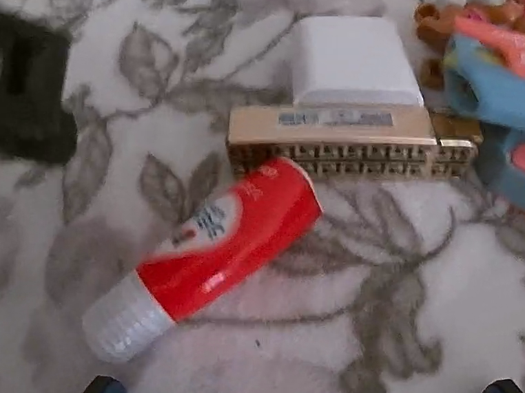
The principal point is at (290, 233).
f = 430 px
What translation vector, in mm, points from the camera to the red tube? Axes: x forward, y right, z down.
=> (106, -23, -1)
